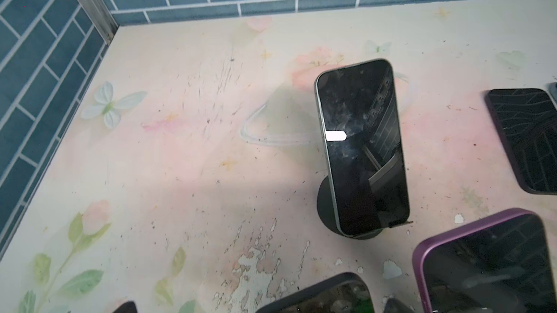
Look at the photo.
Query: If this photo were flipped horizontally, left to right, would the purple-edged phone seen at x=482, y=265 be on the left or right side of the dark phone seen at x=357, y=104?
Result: left
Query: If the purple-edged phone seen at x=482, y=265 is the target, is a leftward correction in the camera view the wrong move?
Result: yes
